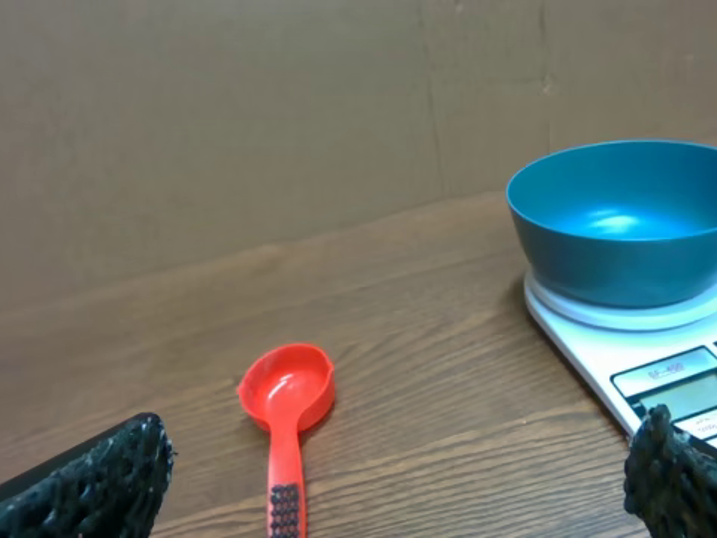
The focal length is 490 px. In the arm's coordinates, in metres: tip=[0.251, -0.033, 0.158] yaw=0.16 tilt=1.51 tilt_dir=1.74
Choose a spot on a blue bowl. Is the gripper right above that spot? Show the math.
Blue bowl: at (640, 209)
Spot straight below the gripper: below the picture
Error right in the picture ≈ 0.177 m
Error up in the picture ≈ 0.306 m
Picture right, in the arm's axes = (cos(yaw), sin(yaw)) = (cos(0.16), sin(0.16)) = (0.987, 0.159)
Picture up, in the arm's axes = (-sin(yaw), cos(yaw)) = (-0.159, 0.987)
Move = error right × picture right + error up × picture up = 0.177 × (0.987, 0.159) + 0.306 × (-0.159, 0.987) = (0.126, 0.330) m
New position = tip + move = (0.251, -0.033) + (0.126, 0.330) = (0.377, 0.297) m
Distance to move = √(0.126² + 0.330²) = 0.353 m
Lined up (within 0.02 m)? 0.353 ≥ 0.02, so no
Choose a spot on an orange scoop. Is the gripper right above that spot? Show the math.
Orange scoop: at (284, 389)
Spot straight below the gripper: below the picture
Error right in the picture ≈ -0.114 m
Error up in the picture ≈ 0.194 m
Picture right, in the arm's axes = (cos(yaw), sin(yaw)) = (cos(0.16), sin(0.16)) = (0.987, 0.159)
Picture up, in the arm's axes = (-sin(yaw), cos(yaw)) = (-0.159, 0.987)
Move = error right × picture right + error up × picture up = -0.114 × (0.987, 0.159) + 0.194 × (-0.159, 0.987) = (-0.143, 0.173) m
New position = tip + move = (0.251, -0.033) + (-0.143, 0.173) = (0.108, 0.140) m
Distance to move = √((-0.143)² + 0.173²) = 0.224 m
Lined up (within 0.02 m)? 0.224 ≥ 0.02, so no
